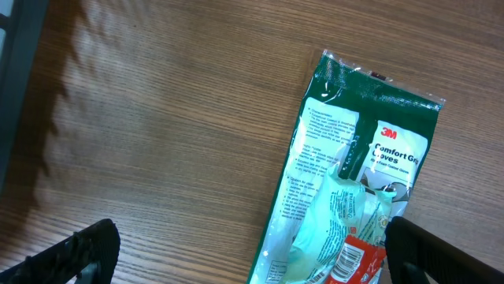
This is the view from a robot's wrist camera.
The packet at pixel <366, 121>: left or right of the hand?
Right

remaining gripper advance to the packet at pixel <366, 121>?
156 millimeters

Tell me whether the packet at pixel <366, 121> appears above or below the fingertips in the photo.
Above

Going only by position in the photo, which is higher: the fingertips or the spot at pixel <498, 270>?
The fingertips

